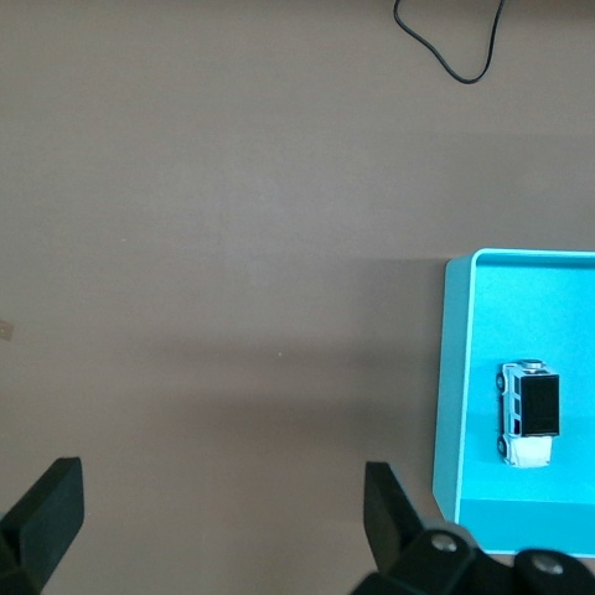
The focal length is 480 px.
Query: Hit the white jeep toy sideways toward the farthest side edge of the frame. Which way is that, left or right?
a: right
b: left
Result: b
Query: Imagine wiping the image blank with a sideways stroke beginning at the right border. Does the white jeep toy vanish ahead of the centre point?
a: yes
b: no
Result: a
